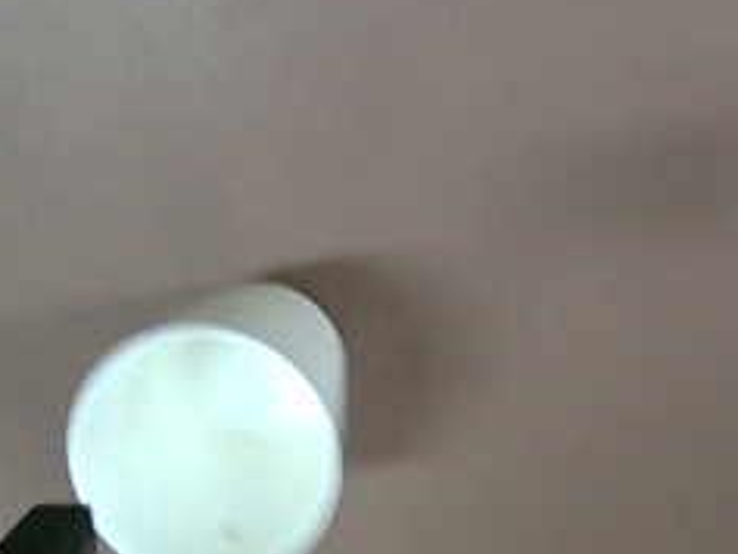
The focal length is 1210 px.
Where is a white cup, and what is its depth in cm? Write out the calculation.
Location: (210, 452)
Edge pixels: (66, 437), (340, 437)
Size in pixels = 340 - 66 = 274 px
Actual size ≈ 7.7 cm
Distance from the camera = focal length · actual size / size in pixels = 1210 · 7.7 / 274 = 34.0 cm
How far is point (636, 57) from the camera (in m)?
0.41
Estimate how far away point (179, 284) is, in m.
0.42
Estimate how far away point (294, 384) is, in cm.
34.5
